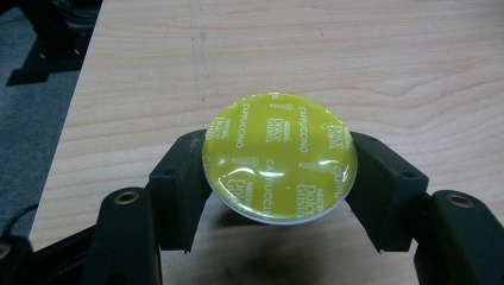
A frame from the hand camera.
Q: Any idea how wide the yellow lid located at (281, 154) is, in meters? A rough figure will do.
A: I'd estimate 0.05m.
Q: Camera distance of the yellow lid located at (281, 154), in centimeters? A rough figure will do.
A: 9cm.
